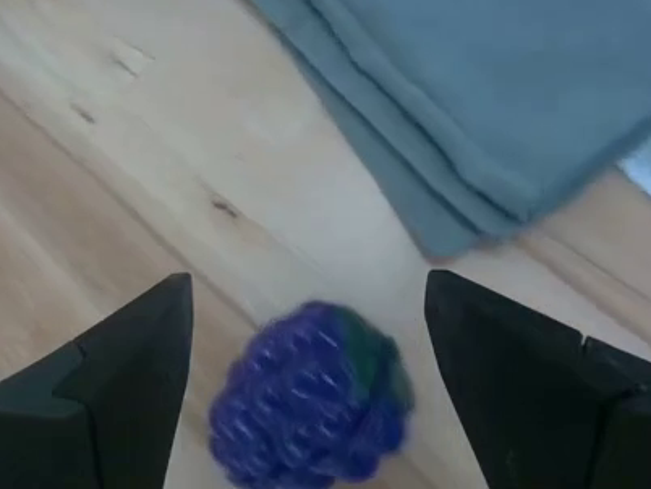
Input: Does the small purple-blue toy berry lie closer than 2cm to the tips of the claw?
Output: no
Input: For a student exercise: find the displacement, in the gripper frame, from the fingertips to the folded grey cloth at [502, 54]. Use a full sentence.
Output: The TCP reaches the folded grey cloth after a tool-frame translation of 7.3cm to the right, 3.9cm up and 9.3cm forward.
